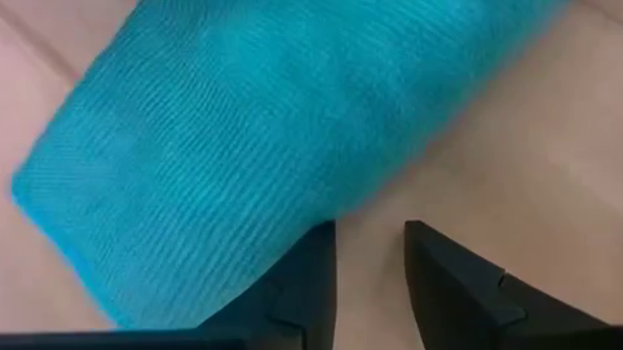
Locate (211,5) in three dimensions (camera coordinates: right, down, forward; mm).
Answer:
(-29, -50, 125)

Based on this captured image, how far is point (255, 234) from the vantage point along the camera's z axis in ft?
0.384

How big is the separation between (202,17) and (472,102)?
81mm

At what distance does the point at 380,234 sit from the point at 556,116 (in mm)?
53

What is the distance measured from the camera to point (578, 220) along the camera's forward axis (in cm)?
9.6

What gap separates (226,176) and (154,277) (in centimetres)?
3.9

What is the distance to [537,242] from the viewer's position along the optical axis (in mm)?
99

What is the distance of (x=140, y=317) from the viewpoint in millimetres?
134

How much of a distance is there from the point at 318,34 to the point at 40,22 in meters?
0.118

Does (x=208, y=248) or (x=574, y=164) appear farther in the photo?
(x=208, y=248)

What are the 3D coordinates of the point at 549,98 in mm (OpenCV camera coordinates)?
(58, -19, 98)

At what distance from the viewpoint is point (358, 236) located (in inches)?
4.55

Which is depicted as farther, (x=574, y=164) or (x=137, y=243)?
(x=137, y=243)

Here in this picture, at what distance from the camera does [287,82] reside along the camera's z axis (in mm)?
114

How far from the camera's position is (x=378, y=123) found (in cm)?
10.6

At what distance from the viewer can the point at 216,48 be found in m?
0.123

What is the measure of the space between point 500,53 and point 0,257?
0.188m

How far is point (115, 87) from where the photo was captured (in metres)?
0.138

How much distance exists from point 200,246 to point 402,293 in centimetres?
5.8

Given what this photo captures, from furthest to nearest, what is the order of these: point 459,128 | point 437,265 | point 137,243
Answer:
point 137,243
point 459,128
point 437,265

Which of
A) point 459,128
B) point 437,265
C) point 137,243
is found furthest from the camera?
point 137,243

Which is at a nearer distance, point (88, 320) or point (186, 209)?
point (186, 209)

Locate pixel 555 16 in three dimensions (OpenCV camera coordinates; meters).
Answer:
(0.060, -0.039, 0.098)
